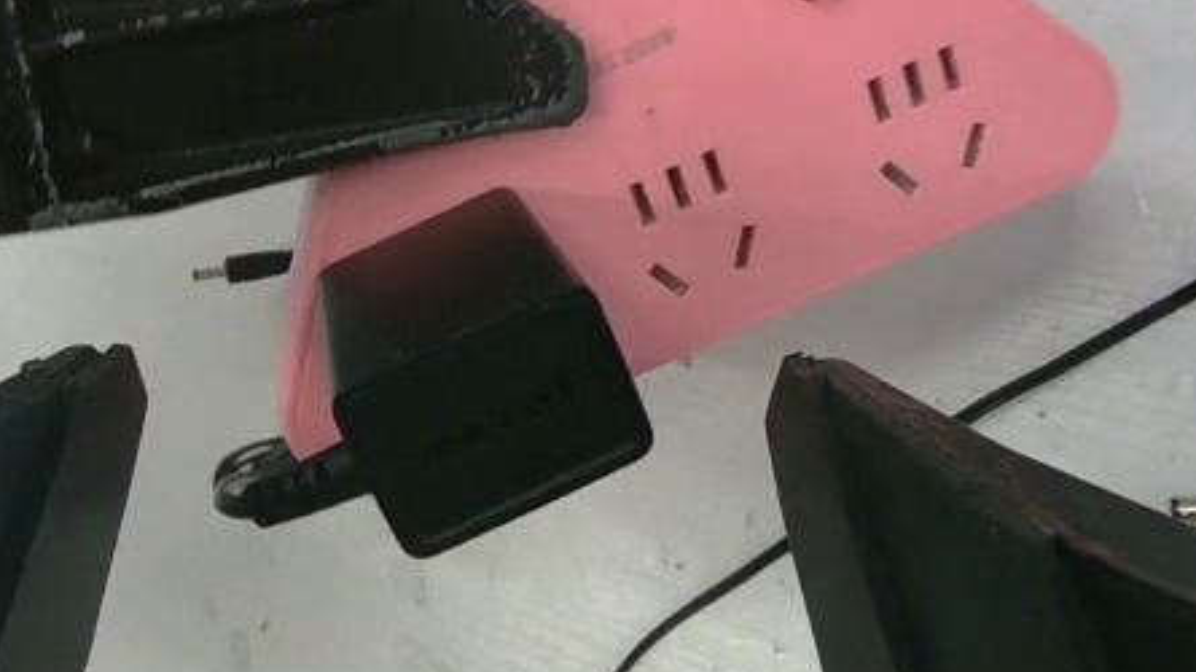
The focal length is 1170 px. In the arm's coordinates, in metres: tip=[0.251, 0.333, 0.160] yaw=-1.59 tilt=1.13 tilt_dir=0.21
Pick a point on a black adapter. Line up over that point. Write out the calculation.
Black adapter: at (487, 401)
Spot straight below the gripper: (451, 374)
Offset right in the image ≈ 0.007 m
Offset up in the image ≈ -0.004 m
Image right, in the arm's axes = (cos(yaw), sin(yaw)) = (cos(-1.59), sin(-1.59)) = (-0.019, -1.000)
Image up, in the arm's axes = (-sin(yaw), cos(yaw)) = (1.000, -0.019)
Move = offset right × image right + offset up × image up = 0.007 × (-0.019, -1.000) + (-0.004) × (1.000, -0.019) = (-0.004, -0.007) m
Target = tip + move = (0.251, 0.333) + (-0.004, -0.007) = (0.247, 0.326) m
Length of the move = √((-0.004)² + (-0.007)²) = 0.008 m
Lined up already (within 0.02 m)? 0.008 < 0.02, so yes
